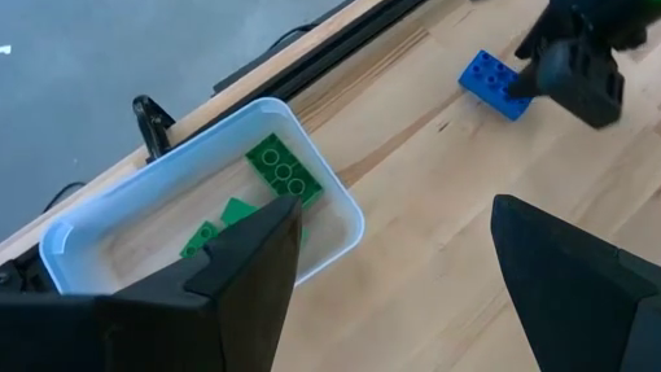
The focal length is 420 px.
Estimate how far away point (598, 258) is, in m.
0.071
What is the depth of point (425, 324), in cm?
32.8
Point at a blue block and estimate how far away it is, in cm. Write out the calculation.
Location: (487, 75)
Edges: (469, 65), (528, 106)
Span in pixels = sqrt((528 - 469)^2 + (106 - 65)^2) = 72 px
Physical span: about 6.4 cm
Distance from the camera = focal length * physical span / span in pixels = 420 * 6.4 / 72 = 37.3 cm
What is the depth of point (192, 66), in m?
1.312
